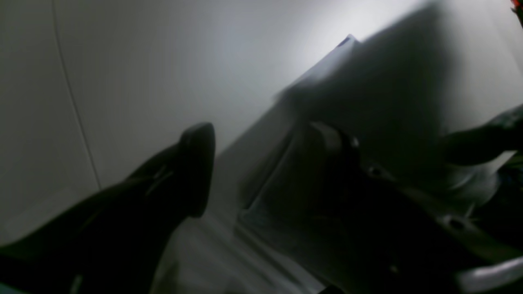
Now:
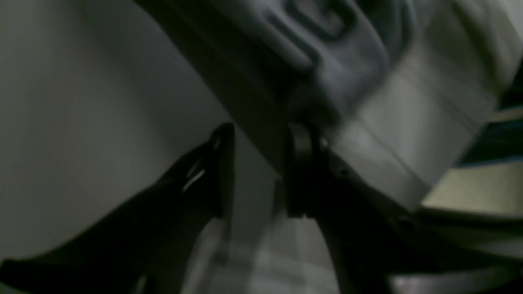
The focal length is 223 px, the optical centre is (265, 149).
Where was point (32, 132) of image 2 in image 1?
[174, 122]
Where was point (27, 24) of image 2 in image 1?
[190, 67]
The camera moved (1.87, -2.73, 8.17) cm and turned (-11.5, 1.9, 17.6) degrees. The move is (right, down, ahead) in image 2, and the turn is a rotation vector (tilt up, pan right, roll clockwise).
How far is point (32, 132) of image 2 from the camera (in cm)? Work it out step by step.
Same point in image 1: (174, 122)
Lens distortion: too large to triangulate
Depth by eye ≈ 10.8 cm
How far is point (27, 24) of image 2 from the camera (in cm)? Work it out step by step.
Same point in image 1: (190, 67)
Lens distortion: too large to triangulate
Depth by eye ≈ 11.4 cm
